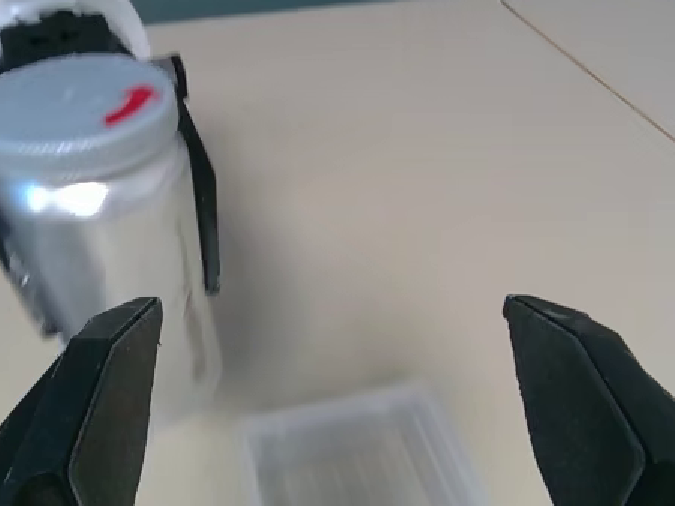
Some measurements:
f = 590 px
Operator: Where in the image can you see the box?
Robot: x=366, y=455
